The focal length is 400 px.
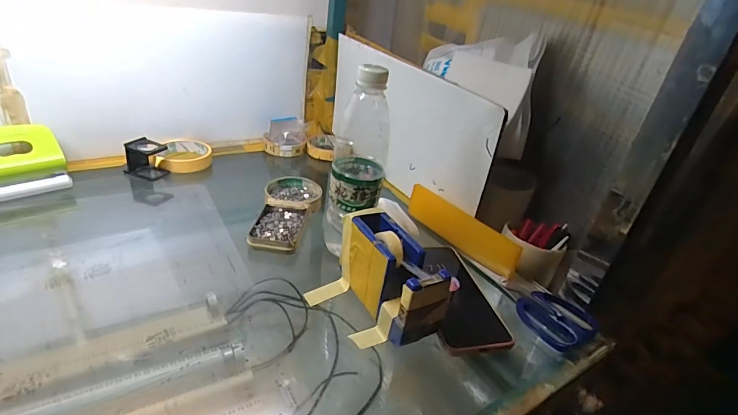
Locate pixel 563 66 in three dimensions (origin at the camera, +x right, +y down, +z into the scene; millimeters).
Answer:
(269, -195, 558)

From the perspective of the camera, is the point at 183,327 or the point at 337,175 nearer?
the point at 183,327

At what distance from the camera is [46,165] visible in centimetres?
55.7

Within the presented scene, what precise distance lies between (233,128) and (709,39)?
0.692 metres

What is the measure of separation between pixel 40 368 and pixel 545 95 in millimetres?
650

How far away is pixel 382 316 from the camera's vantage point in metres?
0.396

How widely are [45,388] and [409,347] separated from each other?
16.64 inches

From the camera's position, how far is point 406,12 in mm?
869

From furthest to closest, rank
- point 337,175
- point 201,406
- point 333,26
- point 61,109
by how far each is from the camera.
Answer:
point 333,26
point 61,109
point 337,175
point 201,406

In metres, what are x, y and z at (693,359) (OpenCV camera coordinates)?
(0.768, 0.359, 0.956)

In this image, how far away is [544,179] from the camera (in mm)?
586

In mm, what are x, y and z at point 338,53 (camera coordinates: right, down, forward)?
(-60, -302, 790)

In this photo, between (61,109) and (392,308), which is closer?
(392,308)

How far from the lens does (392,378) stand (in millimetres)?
551

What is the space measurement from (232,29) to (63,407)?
619 millimetres

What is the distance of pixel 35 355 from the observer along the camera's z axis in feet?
1.093

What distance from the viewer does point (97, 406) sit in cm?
30.4

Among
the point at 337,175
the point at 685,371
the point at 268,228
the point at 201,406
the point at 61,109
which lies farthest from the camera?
the point at 685,371

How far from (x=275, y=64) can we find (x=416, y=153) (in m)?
0.331

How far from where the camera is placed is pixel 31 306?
0.377 metres

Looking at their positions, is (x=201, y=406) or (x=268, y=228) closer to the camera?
(x=201, y=406)

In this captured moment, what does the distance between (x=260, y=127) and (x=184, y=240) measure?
1.161ft

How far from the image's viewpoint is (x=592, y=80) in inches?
20.48
